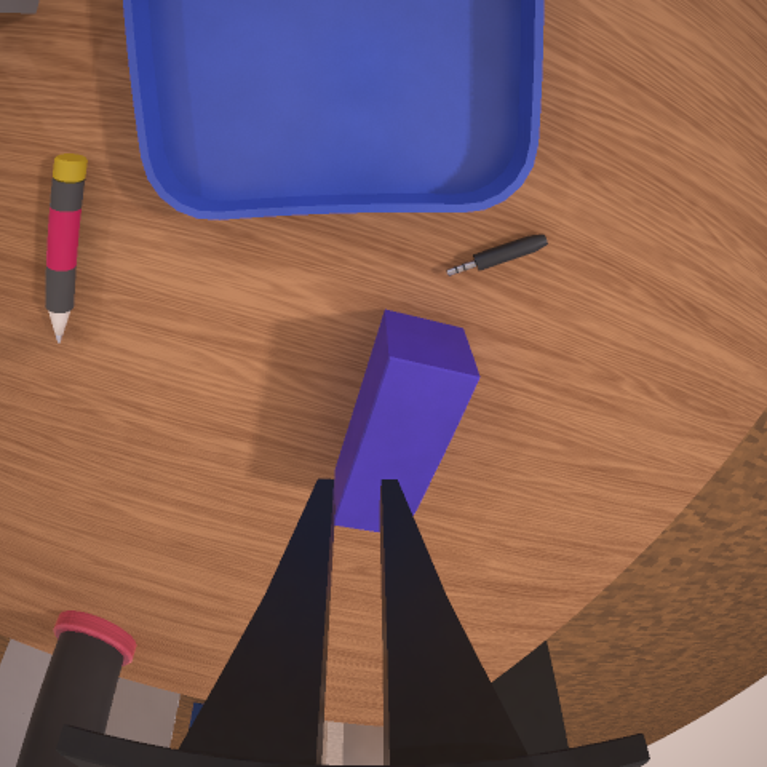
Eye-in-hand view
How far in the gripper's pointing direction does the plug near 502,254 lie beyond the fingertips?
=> The fingertips would draw level with the plug near 502,254 after a forward move of 11.5 cm.
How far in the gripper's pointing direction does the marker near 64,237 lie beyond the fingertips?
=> The fingertips would draw level with the marker near 64,237 after a forward move of 10.8 cm.
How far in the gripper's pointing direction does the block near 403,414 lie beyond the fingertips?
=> The fingertips would draw level with the block near 403,414 after a forward move of 8.1 cm.
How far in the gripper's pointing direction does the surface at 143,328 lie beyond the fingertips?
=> The fingertips would draw level with the surface at 143,328 after a forward move of 12.4 cm.
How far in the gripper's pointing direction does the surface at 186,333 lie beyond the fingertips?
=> The fingertips would draw level with the surface at 186,333 after a forward move of 12.4 cm.
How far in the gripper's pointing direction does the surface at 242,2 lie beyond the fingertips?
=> The fingertips would draw level with the surface at 242,2 after a forward move of 11.7 cm.
